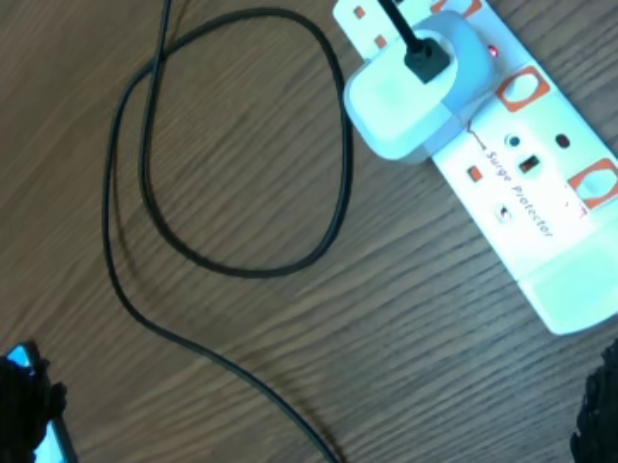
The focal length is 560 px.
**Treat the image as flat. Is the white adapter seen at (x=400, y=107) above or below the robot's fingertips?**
Above

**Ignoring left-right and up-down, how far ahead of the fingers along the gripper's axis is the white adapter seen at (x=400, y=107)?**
About 0.170 metres

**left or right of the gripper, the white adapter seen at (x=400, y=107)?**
Right

